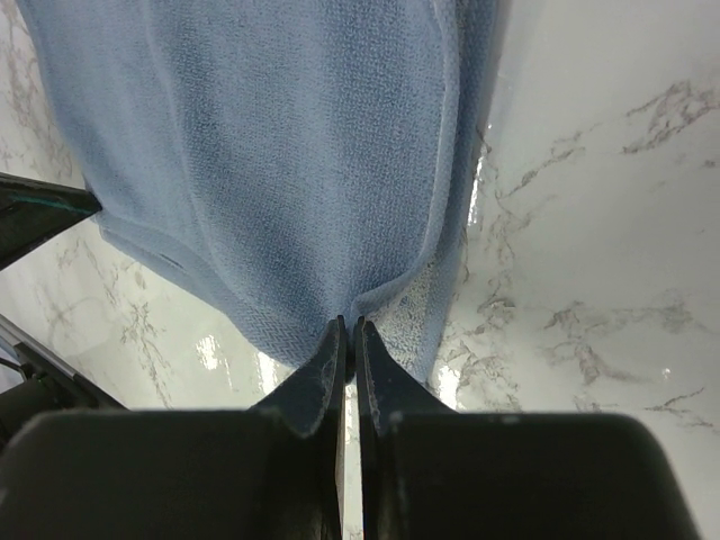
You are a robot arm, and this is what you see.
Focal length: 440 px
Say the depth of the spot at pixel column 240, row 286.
About 8.0in.
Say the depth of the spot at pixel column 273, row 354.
About 8.1in.
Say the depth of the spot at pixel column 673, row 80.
About 3.9in.
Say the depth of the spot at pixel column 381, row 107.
About 5.6in.
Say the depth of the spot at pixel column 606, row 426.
About 1.3in.
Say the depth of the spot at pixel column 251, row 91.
About 6.7in.
